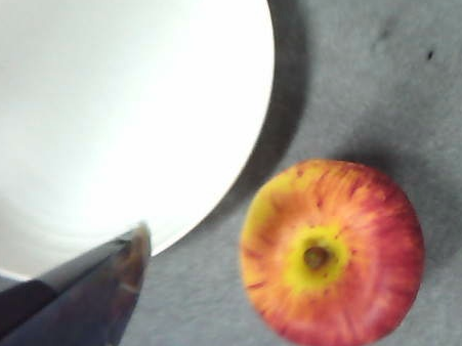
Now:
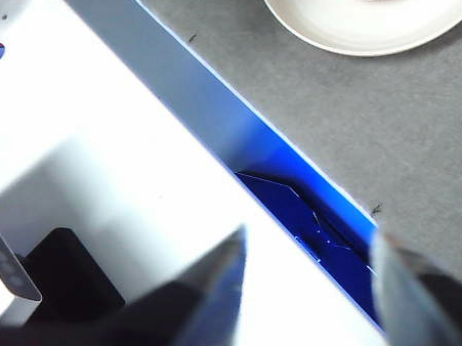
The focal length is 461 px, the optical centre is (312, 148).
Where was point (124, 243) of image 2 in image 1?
out of view
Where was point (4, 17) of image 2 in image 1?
out of view
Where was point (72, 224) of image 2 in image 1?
out of view
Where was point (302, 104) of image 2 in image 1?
out of view
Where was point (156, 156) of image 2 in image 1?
out of view
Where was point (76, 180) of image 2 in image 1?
out of view
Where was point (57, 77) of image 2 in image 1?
out of view
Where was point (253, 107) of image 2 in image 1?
out of view
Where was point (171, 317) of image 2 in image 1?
on the gripper
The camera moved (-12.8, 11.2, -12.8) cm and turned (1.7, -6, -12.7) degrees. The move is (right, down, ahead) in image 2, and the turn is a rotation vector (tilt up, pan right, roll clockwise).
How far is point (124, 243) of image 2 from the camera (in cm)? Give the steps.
Match in image 1: out of view, so can't triangulate
Estimated depth ~ 37.7 cm
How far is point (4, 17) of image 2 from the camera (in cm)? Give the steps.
Match in image 1: out of view, so can't triangulate
Estimated depth ~ 45.4 cm
